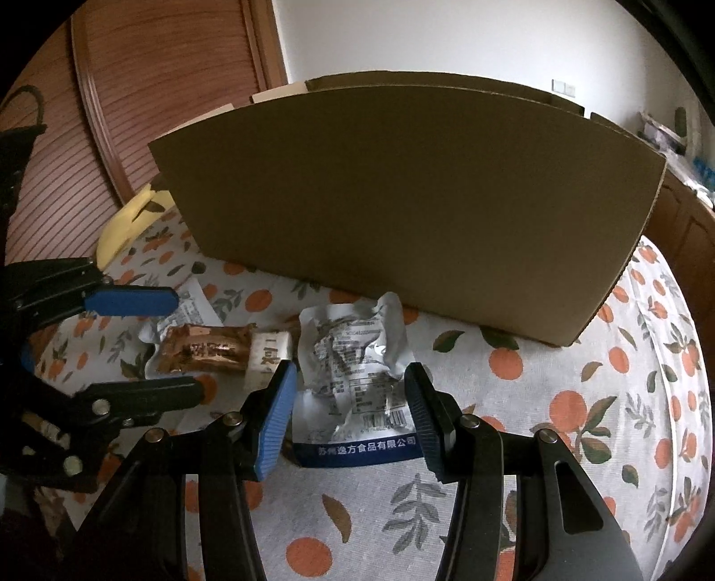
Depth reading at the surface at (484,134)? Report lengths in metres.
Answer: 0.074 meters
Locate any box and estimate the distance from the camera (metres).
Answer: (415,209), 0.111 meters
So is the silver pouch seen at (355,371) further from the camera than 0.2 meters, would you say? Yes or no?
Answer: No
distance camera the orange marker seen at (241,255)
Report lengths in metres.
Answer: Not in frame
